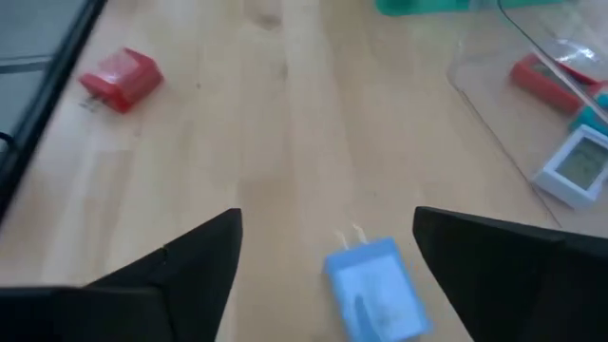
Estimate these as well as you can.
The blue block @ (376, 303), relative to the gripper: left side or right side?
right
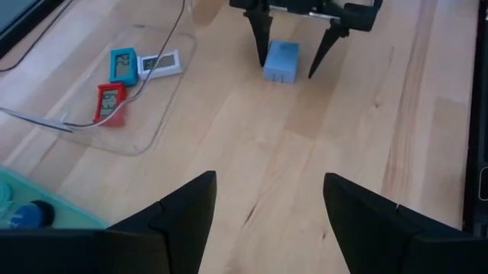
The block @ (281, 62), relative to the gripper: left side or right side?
right
